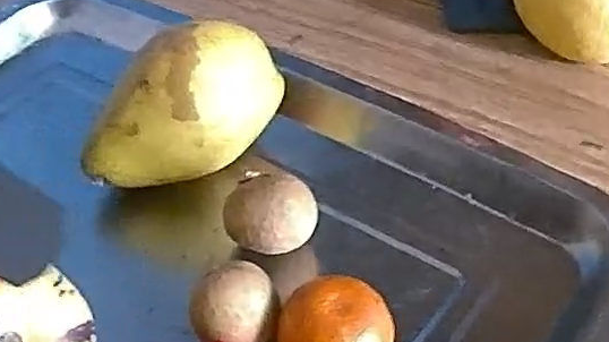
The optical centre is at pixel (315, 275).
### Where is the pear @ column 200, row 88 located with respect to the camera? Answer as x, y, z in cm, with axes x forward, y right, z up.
[26.4, -4.3, 6.0]

